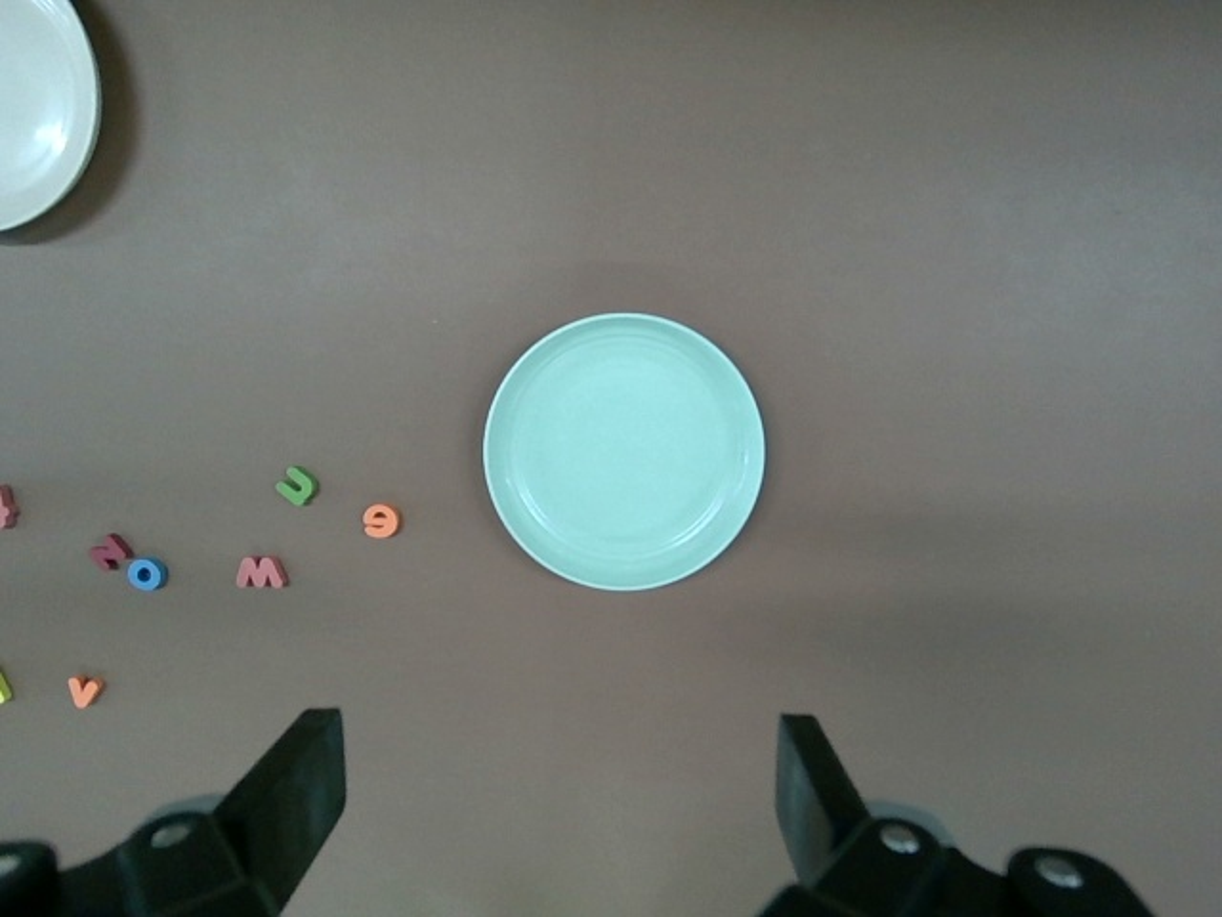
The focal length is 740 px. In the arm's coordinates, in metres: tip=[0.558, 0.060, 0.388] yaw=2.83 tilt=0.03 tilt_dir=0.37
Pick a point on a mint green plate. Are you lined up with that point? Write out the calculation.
Mint green plate: at (625, 449)
Where the gripper would land: (609, 471)
Gap right in the image ≈ 0.012 m
Gap up in the image ≈ 0.015 m
Image right, in the arm's axes = (cos(yaw), sin(yaw)) = (cos(2.83), sin(2.83)) = (-0.952, 0.307)
Image up, in the arm's axes = (-sin(yaw), cos(yaw)) = (-0.307, -0.952)
Move = gap right * image right + gap up * image up = 0.012 * (-0.952, 0.307) + 0.015 * (-0.307, -0.952) = (-0.016, -0.011) m
Target = tip + move = (0.558, 0.060) + (-0.016, -0.011) = (0.542, 0.049) m
Length of the move = sqrt((-0.016)^2 + (-0.011)^2) = 0.019 m
Lined up (within 0.02 m)? 0.019 < 0.02, so yes
